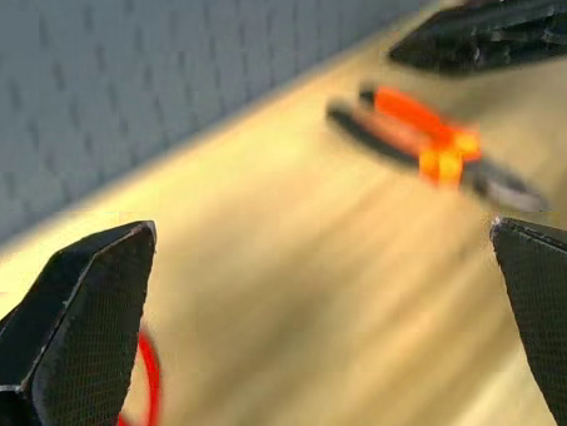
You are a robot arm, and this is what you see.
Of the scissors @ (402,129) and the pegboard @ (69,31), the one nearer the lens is the pegboard.
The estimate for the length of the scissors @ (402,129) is 149 millimetres.
